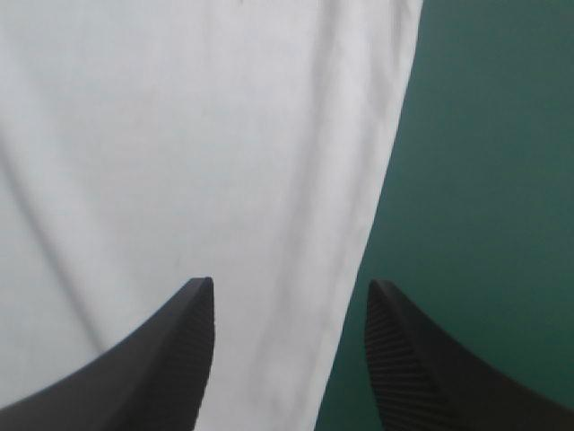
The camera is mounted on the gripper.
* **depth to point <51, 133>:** 21.2 centimeters
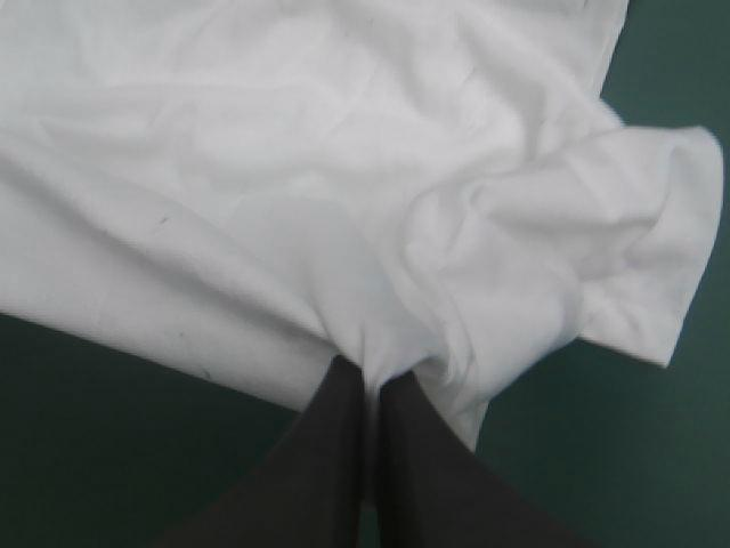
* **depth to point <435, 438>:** 8.5 centimeters
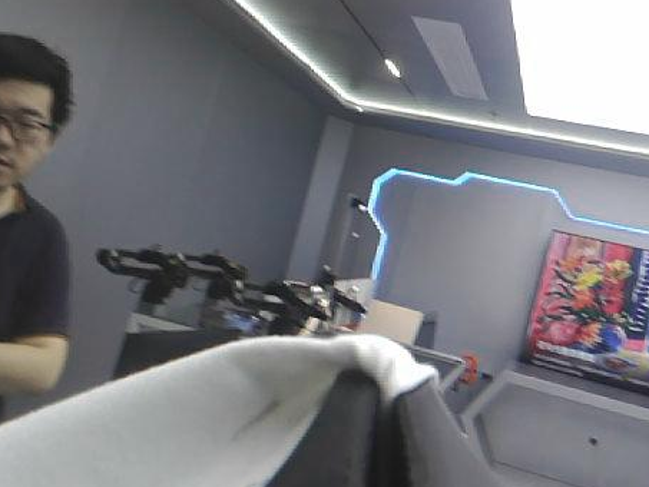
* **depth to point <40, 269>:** 139.0 centimeters
